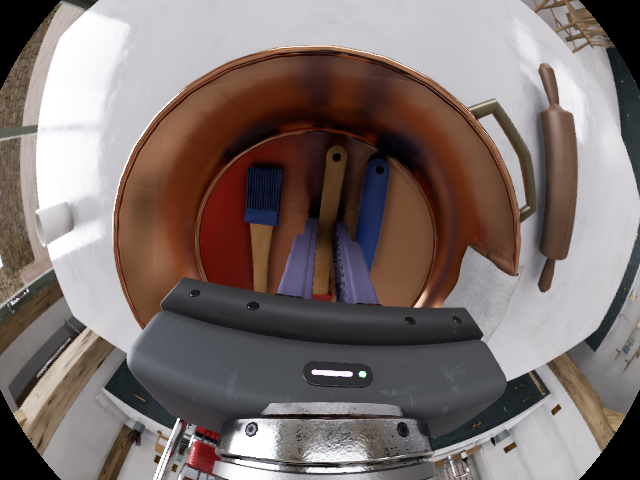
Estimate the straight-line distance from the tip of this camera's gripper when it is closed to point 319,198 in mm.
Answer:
35

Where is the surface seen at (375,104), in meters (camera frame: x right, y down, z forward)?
(0.039, -0.095, 0.125)

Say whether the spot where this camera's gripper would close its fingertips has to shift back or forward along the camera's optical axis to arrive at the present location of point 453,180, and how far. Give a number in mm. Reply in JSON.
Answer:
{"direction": "back", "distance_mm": 57}

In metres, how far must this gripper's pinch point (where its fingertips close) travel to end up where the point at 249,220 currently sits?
0.079

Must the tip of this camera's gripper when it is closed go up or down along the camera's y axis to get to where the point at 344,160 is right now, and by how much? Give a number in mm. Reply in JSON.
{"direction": "up", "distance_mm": 61}

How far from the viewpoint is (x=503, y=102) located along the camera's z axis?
162 millimetres

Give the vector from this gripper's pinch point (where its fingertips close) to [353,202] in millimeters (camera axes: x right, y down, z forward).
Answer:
(29, -30, 7)

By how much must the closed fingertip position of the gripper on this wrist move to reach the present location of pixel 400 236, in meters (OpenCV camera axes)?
(0.085, 0.005, 0.019)

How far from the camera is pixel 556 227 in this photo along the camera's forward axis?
0.572ft

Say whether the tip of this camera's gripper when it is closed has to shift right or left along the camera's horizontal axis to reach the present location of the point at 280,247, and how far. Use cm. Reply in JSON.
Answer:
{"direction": "left", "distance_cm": 4.9}

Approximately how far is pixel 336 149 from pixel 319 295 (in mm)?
149

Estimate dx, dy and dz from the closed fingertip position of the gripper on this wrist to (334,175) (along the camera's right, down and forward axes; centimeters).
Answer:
(0.7, -4.8, -2.7)

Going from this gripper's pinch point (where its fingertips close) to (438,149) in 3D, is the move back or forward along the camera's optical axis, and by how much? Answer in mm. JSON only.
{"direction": "back", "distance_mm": 72}

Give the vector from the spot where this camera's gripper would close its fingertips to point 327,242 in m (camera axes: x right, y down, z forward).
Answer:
(0.002, 0.011, -0.004)

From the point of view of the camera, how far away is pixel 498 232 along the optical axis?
13.1cm

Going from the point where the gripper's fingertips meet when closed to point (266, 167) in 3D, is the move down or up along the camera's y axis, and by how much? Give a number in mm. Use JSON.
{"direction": "up", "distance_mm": 65}

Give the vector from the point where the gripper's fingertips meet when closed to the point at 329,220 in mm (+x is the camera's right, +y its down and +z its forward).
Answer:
(3, -9, -12)

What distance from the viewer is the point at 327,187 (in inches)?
7.29

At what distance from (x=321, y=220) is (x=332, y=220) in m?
0.010
